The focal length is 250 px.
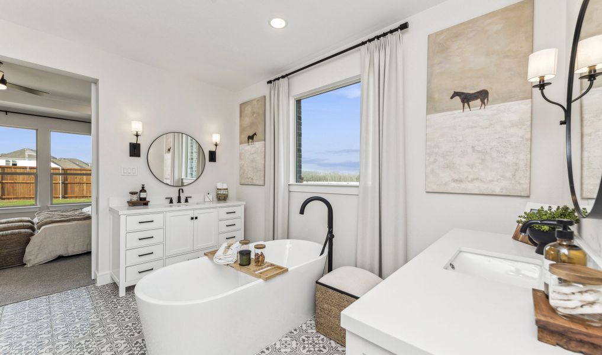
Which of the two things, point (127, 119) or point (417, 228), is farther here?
point (127, 119)

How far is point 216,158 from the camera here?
389 centimetres

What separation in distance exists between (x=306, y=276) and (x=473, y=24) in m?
2.28

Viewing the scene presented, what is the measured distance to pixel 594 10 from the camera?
0.91m

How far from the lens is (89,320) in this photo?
6.85 ft

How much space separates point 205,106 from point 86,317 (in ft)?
9.15

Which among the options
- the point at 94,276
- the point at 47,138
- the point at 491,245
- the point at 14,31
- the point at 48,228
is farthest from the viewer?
the point at 47,138

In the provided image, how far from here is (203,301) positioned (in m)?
1.42

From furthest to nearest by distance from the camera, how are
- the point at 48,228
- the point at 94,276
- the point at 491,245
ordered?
the point at 48,228 → the point at 94,276 → the point at 491,245

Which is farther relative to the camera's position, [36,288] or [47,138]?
[47,138]

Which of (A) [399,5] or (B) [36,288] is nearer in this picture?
(A) [399,5]

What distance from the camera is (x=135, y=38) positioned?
2539 mm

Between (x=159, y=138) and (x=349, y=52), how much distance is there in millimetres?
2570

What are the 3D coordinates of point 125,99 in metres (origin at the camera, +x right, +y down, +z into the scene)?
(-2.08, -0.92, 3.00)

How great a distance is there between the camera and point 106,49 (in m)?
2.80

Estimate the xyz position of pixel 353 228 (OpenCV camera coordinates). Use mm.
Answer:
(539, 518, 2584)

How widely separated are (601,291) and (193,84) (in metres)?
4.08

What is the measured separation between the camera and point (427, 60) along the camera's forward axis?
2070 millimetres

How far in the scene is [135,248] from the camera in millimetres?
2609

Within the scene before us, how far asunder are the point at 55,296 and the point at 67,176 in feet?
14.1

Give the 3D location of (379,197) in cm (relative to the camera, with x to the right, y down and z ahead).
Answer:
(71, 18, 228)

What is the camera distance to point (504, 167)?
1722 millimetres

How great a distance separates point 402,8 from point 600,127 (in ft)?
5.74
